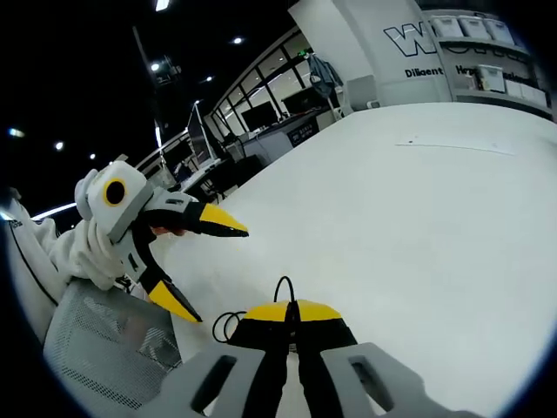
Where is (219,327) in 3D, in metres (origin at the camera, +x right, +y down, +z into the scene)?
(-0.083, 0.140, 0.186)

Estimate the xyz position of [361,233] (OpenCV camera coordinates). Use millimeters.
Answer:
(92, 24, 213)

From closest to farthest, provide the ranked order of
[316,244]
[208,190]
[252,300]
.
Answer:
[252,300]
[316,244]
[208,190]

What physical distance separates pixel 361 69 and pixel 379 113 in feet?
5.204

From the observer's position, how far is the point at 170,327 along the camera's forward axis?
227 mm

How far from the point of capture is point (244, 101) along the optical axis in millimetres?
4016

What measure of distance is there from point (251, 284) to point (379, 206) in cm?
20.3

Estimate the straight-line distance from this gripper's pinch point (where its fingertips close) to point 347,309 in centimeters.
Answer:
6.1

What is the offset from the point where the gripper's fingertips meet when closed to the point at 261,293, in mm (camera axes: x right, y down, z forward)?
(-35, 34, 83)

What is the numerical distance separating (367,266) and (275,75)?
13.631 feet

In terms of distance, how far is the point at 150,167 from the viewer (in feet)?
13.680

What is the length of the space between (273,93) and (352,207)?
413.5 cm

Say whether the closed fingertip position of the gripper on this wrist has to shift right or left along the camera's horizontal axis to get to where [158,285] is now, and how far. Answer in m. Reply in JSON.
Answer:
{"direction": "left", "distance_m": 0.123}

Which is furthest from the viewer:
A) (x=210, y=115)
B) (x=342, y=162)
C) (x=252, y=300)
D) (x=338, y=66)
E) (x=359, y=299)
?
(x=210, y=115)

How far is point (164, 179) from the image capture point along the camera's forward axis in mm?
4258

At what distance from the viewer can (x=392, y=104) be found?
90.7 centimetres

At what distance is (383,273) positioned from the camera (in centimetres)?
15.7

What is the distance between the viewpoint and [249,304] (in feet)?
0.659

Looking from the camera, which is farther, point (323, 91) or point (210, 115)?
point (210, 115)

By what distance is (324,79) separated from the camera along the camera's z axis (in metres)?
1.751

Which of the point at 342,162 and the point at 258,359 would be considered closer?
the point at 258,359

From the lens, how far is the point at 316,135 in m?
0.773

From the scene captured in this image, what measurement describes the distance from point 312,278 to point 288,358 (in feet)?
0.304

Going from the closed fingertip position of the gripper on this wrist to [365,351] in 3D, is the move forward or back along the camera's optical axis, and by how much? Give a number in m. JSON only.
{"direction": "back", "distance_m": 0.077}

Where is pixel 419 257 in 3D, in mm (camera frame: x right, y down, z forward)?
(132, 43, 147)

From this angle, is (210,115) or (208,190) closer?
(208,190)

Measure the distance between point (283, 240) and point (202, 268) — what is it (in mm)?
172
